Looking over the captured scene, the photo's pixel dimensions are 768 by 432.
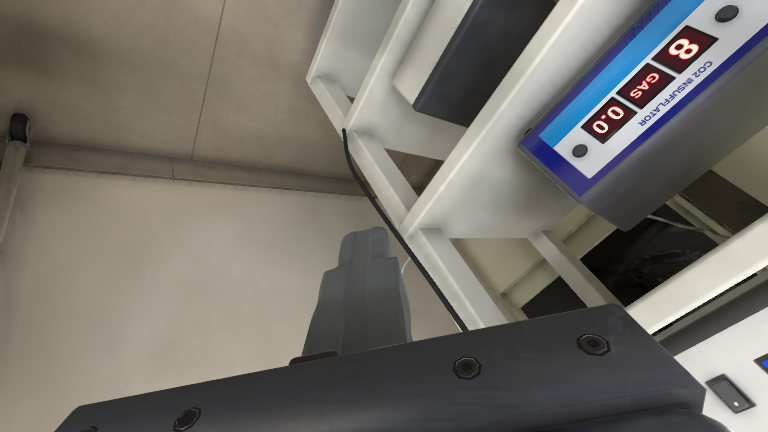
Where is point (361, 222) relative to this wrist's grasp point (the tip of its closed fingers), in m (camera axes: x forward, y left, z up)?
(1.047, 0.072, -0.008)

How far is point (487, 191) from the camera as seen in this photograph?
1.867 feet

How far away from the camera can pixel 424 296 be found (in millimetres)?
1078

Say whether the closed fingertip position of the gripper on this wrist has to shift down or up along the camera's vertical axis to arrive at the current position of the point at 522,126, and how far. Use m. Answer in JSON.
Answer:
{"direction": "up", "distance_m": 0.140}

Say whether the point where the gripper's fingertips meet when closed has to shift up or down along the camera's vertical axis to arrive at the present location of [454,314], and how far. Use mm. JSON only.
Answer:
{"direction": "down", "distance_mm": 112}

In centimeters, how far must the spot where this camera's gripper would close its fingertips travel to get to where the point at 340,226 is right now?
98.4

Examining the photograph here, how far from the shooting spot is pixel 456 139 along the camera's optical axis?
0.882 meters

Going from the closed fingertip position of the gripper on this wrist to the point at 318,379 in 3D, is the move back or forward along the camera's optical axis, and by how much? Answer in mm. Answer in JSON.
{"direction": "back", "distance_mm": 93}

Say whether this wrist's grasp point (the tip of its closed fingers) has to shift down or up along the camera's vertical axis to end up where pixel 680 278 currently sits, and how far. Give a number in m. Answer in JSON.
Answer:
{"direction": "down", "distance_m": 0.039}

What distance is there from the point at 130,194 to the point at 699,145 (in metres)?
1.096

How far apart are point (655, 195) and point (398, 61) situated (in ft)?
1.585

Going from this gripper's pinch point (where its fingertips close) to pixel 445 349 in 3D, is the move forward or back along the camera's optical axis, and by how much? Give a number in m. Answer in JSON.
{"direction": "back", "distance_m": 0.093}

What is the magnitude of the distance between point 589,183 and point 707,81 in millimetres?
143

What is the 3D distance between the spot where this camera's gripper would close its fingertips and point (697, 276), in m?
0.299

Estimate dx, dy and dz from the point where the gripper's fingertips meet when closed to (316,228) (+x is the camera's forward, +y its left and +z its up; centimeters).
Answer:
(91.0, 20.3, -2.4)

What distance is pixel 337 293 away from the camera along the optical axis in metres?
0.109

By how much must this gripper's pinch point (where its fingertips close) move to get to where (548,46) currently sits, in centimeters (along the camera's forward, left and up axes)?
(23.6, -19.4, 20.8)

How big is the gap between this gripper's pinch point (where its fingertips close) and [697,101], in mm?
409

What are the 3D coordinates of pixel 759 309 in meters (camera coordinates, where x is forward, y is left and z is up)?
(0.278, -0.304, -0.076)

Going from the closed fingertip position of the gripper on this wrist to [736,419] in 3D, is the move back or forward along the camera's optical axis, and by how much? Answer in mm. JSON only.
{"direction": "forward", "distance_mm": 130}
